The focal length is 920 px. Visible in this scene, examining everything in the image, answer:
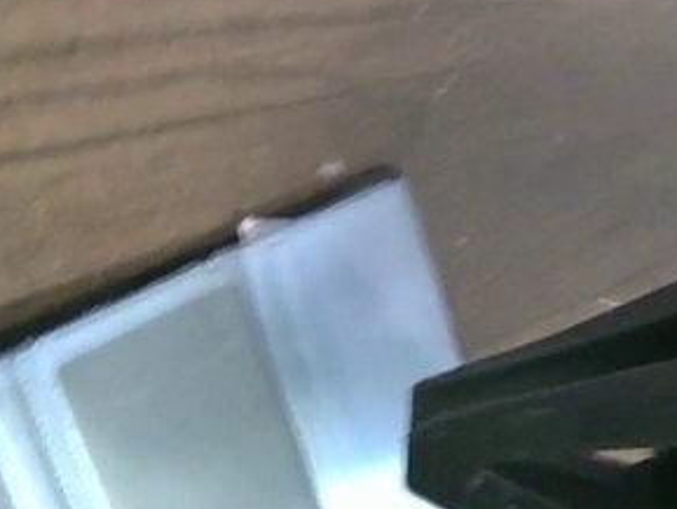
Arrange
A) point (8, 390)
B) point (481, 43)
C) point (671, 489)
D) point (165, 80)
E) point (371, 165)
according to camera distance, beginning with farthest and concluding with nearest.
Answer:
point (481, 43) → point (371, 165) → point (165, 80) → point (671, 489) → point (8, 390)

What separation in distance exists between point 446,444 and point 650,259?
0.789 feet

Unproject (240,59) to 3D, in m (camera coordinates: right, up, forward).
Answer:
(-0.026, 0.051, 0.244)

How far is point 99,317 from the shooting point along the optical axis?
0.637ft

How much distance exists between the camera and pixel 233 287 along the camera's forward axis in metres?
0.22

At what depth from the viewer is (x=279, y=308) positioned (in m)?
0.23

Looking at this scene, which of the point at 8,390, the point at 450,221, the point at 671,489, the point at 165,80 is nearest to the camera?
the point at 8,390

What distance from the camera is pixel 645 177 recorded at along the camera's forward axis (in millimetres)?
404

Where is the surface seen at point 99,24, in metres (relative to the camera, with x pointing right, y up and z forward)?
(-0.055, 0.053, 0.214)

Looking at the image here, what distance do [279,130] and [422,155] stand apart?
0.06 meters

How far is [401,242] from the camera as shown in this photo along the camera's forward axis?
0.27 metres

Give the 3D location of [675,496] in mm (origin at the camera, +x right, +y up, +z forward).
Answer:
(73, -52, 196)

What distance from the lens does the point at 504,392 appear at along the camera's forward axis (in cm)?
19.9

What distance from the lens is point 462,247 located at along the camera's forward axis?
0.991 feet

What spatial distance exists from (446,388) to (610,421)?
41mm

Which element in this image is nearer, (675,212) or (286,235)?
(286,235)

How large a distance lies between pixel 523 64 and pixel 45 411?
0.23 metres

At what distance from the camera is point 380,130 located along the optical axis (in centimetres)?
28.0

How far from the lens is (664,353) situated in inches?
7.69

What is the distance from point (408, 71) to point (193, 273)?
11.6 cm

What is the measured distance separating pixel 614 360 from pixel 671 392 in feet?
0.10

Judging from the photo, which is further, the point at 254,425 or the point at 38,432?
the point at 254,425

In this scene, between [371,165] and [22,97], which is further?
[371,165]
